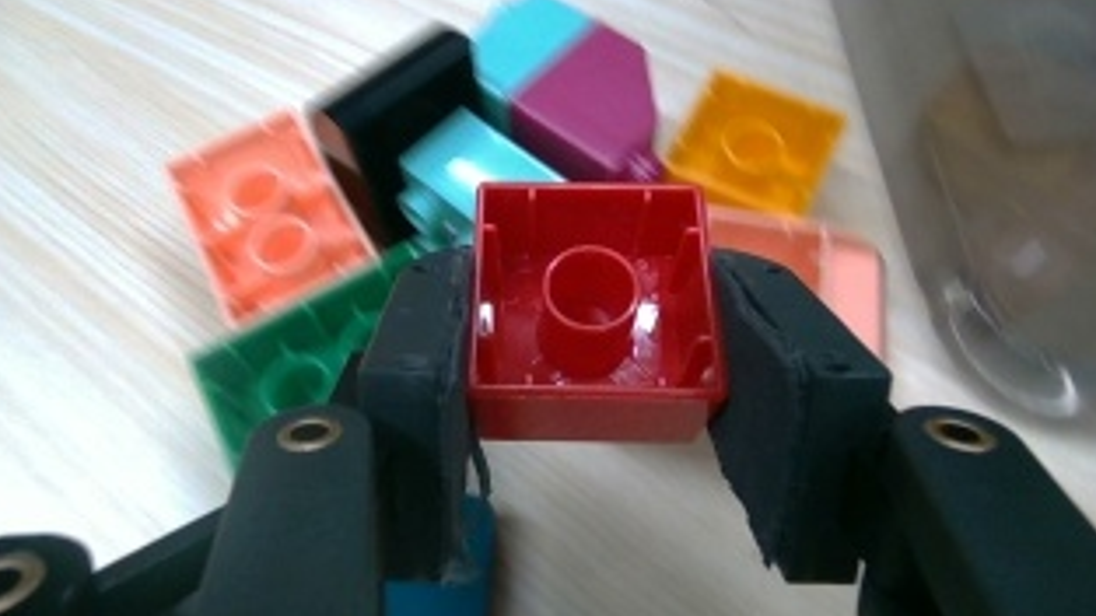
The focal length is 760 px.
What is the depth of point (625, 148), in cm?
15.4
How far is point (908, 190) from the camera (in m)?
0.181
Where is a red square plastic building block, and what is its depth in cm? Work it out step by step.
Position in the image: (593, 355)
Opposite edges: (597, 187), (597, 439)
Apparent size = 439 − 187 = 252 px
Physical size ≈ 3.4 cm
Distance from the camera = focal length × physical size / apparent size = 760 × 3.4 / 252 = 10.3 cm
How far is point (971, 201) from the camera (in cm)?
17.8
